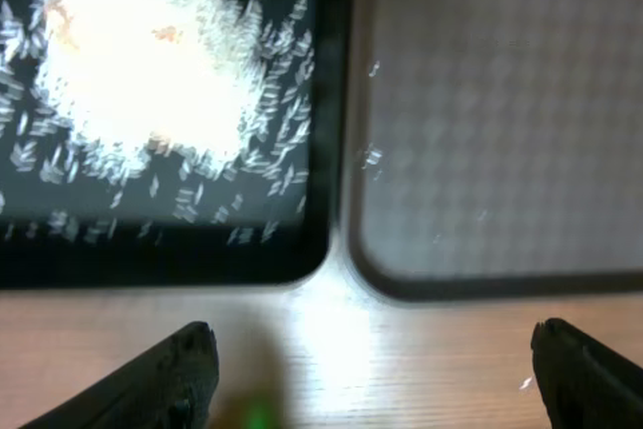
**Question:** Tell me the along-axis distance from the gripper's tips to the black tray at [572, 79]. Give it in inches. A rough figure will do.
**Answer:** 7 in.

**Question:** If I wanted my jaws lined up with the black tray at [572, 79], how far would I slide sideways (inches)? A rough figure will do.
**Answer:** Right by 5 in.

